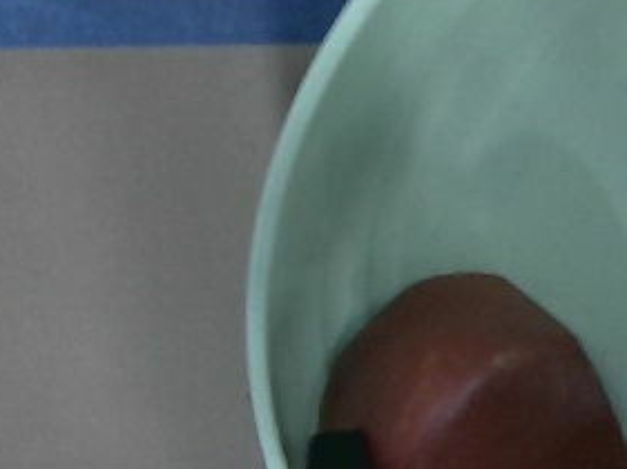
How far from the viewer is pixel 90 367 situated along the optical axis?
0.644 ft

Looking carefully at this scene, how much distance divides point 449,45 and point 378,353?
0.044 meters

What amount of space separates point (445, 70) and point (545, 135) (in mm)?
20

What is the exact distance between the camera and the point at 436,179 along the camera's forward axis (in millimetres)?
153

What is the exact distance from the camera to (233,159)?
0.170 m

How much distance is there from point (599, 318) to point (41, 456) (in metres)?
0.109

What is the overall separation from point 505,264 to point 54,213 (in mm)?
76

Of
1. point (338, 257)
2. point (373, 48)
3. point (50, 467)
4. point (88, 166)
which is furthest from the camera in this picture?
point (50, 467)

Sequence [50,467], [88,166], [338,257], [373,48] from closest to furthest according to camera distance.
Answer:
[373,48] → [338,257] → [88,166] → [50,467]

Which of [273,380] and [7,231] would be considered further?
[7,231]

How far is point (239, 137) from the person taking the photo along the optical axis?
168 mm

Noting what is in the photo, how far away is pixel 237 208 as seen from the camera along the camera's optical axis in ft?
0.571

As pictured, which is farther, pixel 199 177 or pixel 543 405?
pixel 199 177

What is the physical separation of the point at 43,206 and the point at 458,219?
0.234 ft

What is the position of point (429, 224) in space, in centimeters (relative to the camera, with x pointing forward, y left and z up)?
(15.7, -1.8, 0.1)

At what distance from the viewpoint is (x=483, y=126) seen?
149mm

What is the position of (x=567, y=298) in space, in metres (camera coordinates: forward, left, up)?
(0.163, -0.040, -0.010)

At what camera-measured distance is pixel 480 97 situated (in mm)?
146

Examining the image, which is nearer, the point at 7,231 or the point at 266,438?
the point at 266,438

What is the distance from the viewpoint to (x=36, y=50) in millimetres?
168

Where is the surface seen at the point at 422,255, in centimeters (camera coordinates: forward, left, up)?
(15.9, -1.7, -0.3)

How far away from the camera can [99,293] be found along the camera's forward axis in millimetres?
188

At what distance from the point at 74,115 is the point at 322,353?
0.184ft
